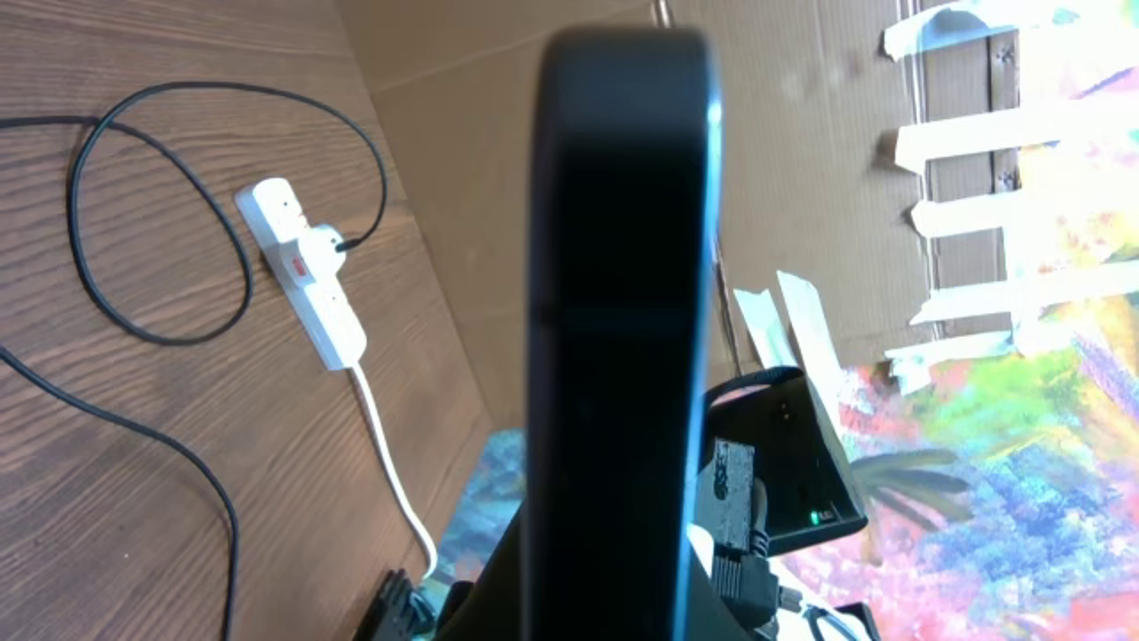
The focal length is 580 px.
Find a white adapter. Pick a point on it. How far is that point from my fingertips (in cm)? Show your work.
Where the fingertips would meet: at (565, 526), depth ≈ 9.5 cm
White adapter: at (298, 246), depth ≈ 54.7 cm
Forward = object depth - fingertip depth = 54.7 - 9.5 = 45.2 cm
Right of the fingertips ≈ -25.8 cm
Down from the fingertips ≈ -10.5 cm
Total distance = √(forward² + right² + down²) = √(45.2² + (-25.8)² + (-10.5)²) = 53.1 cm
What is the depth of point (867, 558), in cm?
108.3
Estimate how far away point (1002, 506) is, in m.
1.01
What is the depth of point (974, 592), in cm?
108.5
